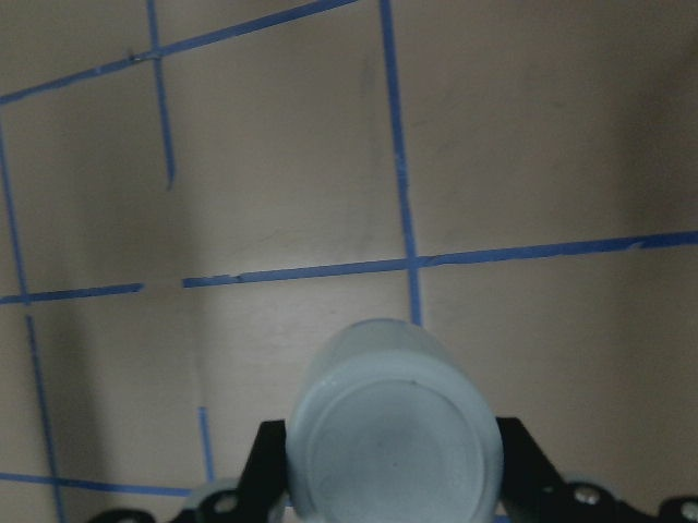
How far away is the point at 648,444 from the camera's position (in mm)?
412

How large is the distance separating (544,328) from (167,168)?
39.0cm

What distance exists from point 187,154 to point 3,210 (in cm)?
25.6

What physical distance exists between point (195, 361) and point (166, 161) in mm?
208

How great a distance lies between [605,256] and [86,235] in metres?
0.515

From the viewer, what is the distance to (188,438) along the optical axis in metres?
0.544

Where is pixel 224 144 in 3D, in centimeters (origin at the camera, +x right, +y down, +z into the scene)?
(-12.3, -11.4, 49.2)

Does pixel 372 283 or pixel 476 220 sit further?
pixel 372 283

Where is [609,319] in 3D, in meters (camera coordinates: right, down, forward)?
(0.208, 0.047, 0.410)

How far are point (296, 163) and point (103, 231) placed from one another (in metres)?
0.236

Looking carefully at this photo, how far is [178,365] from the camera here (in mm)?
537

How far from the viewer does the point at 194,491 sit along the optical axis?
0.545 meters

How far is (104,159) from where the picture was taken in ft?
1.757

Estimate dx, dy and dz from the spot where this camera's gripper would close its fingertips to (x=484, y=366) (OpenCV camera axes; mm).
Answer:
(105, 34, 283)

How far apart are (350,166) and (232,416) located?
0.283 meters

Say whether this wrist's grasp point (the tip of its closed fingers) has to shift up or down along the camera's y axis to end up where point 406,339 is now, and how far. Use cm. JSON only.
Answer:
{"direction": "up", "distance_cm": 3.5}

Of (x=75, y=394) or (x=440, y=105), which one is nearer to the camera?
(x=440, y=105)

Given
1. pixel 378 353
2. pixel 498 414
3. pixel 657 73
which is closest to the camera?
pixel 378 353

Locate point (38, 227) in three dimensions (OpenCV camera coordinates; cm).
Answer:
(-35.4, -3.9, 57.2)

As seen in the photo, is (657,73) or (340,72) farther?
(340,72)

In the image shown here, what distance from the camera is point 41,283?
580 mm

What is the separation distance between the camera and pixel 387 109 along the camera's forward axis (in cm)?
44.1

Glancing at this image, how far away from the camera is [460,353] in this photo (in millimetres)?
448

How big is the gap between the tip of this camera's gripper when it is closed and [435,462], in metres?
0.028

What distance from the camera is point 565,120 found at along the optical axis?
401mm

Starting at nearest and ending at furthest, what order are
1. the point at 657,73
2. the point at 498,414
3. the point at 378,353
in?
the point at 378,353 → the point at 657,73 → the point at 498,414

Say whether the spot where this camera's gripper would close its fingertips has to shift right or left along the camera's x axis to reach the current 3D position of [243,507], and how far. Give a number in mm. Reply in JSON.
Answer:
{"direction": "left", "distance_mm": 35}
